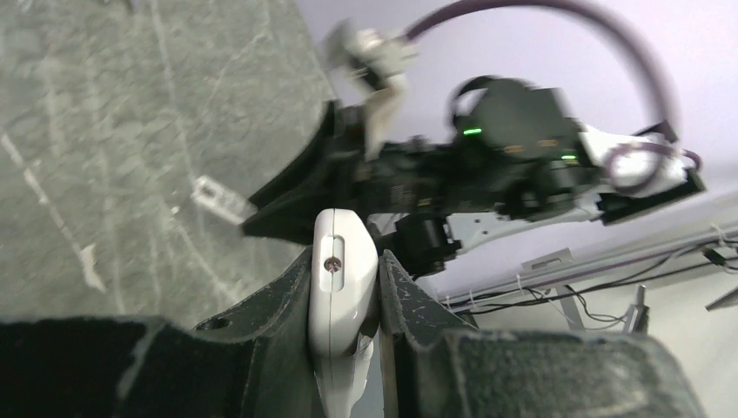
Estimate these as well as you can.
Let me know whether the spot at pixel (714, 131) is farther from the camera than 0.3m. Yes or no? Yes
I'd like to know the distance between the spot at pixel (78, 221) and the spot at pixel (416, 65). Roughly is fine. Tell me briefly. Straight line: 0.64m.
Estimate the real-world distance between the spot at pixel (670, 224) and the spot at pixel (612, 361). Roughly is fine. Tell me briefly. I'd say 0.93m.
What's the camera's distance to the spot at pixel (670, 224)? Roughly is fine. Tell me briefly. The spot at pixel (670, 224) sits about 0.75m away.
